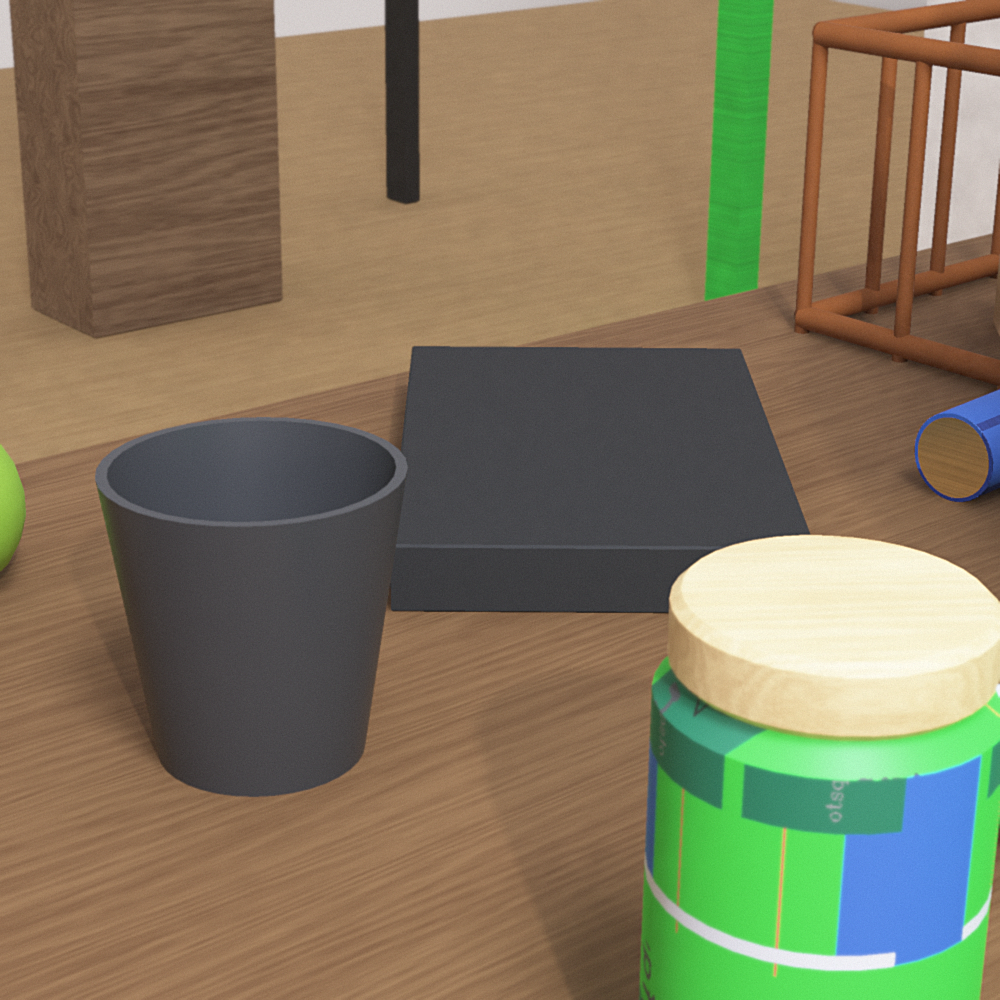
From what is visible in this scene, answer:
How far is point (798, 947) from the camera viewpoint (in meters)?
0.373

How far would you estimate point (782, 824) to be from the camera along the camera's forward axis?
1.199 ft

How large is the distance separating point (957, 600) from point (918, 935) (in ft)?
0.197

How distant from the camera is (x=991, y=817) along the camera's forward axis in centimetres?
38.0

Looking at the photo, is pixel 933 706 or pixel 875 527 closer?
pixel 933 706

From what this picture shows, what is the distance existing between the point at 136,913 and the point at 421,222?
10.953ft

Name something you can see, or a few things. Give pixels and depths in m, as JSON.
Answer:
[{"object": "box", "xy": [579, 476], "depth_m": 0.715}]

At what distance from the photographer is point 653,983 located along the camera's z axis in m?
0.401

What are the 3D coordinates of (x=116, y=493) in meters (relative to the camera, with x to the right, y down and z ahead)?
(-0.097, -0.002, 0.534)

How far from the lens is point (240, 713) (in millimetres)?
543

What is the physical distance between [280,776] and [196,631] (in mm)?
49

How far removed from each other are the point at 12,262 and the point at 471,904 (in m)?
3.141

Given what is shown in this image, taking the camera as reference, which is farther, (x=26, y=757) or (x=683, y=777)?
(x=26, y=757)

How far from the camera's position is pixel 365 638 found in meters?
0.552

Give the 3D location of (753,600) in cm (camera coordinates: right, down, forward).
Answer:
(4.6, 1.8, 38.0)

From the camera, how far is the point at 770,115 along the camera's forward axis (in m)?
4.736

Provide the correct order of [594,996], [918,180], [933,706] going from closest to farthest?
1. [933,706]
2. [594,996]
3. [918,180]

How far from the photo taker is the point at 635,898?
51.2 cm
